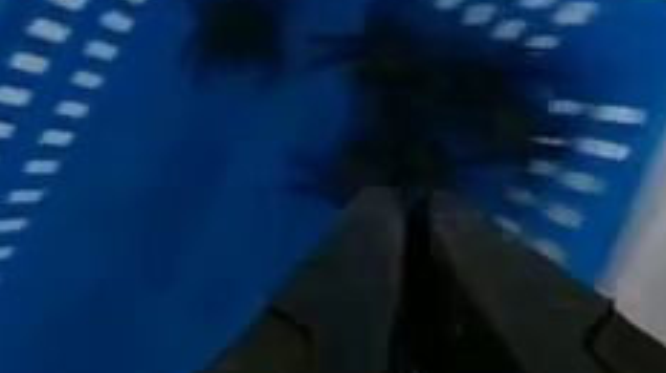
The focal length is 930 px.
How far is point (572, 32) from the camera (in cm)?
17.8
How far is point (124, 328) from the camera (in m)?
0.209
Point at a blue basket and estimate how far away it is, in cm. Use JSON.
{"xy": [93, 228], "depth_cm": 20.9}
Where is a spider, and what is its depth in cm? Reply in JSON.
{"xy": [239, 12], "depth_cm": 21.0}
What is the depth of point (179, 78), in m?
0.210
